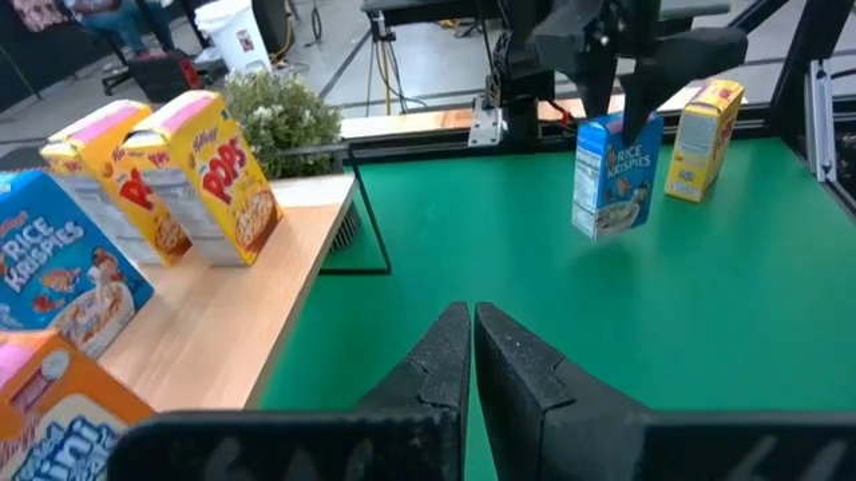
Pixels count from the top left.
1. How broad is the orange box at column 203, row 174 in centimeters?
7.8
2. What depth would a depth sensor at the camera report for the blue cereal box at column 617, row 166 in centimeters?
42.4
3. Teleop here, how wide is the blue cereal box at column 617, row 166 so I can set the jaws in centimeters?
8.4
4. distance from the orange box at column 203, row 174 to the blue cereal box at column 617, row 166 in centimeters?
36.7
5. I need the length of the orange box at column 203, row 174. Measure in centimeters.
13.0
6. how big is the blue cereal box at column 617, row 166 lengthwise
Measure in centimeters.
12.7
